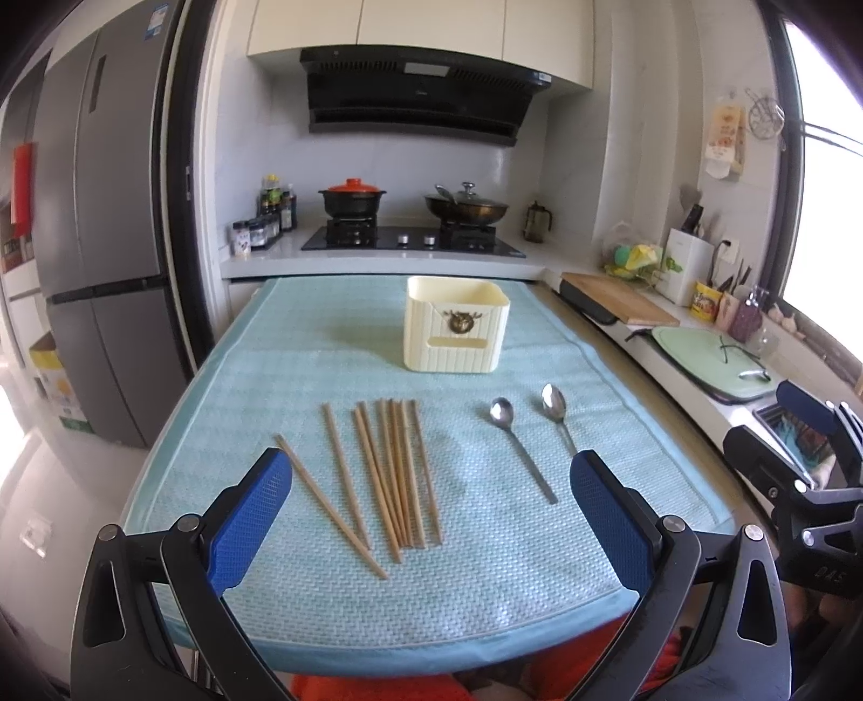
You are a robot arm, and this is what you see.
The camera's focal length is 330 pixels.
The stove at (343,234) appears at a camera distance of 108.5 cm.
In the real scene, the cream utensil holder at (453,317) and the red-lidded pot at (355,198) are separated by 77.4 cm, point to point.
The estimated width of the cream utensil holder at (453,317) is 15.8 cm.
